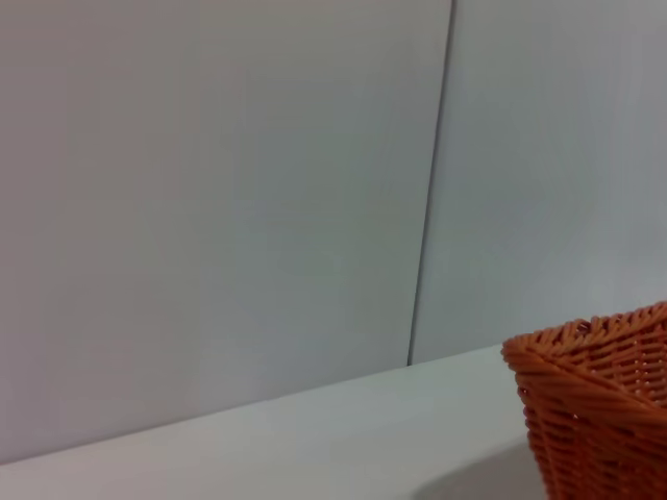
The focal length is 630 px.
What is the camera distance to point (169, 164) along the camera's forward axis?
1.349 ft

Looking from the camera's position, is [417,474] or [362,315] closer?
[417,474]

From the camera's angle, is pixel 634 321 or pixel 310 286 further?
pixel 310 286

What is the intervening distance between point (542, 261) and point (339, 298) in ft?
0.84

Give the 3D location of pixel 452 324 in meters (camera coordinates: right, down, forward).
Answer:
(0.121, 0.069, 0.611)

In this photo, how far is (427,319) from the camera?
0.59 meters

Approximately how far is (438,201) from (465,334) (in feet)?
0.50

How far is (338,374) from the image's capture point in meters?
0.55

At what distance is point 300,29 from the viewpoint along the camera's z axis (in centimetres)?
43.6

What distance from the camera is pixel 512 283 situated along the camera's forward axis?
2.112 feet

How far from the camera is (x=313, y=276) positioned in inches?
19.66

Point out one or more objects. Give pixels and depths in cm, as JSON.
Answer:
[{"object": "basket", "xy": [599, 402], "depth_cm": 26.2}, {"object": "grey wall", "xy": [218, 209], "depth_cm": 43.8}]

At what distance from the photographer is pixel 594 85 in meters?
0.62

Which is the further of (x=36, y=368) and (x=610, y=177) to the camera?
(x=610, y=177)

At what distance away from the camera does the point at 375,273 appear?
53.6 cm

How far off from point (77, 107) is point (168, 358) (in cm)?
18.0

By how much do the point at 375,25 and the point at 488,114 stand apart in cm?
14.4

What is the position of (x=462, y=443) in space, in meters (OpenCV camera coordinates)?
(0.099, 0.140, 0.469)
